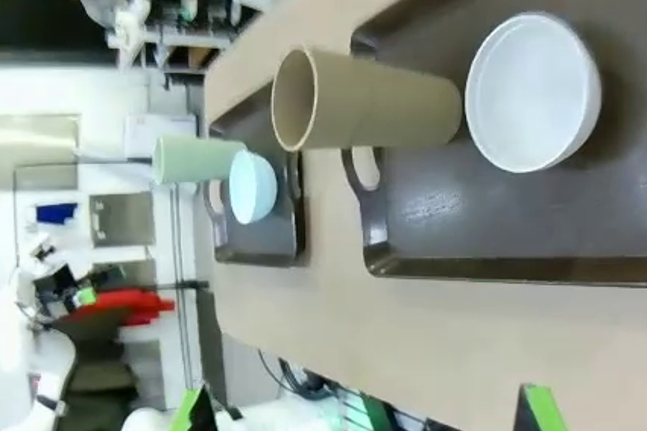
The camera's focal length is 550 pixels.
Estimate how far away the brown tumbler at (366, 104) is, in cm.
48.1
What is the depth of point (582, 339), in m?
0.409
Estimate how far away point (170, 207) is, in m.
4.571
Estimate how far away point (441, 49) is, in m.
0.520
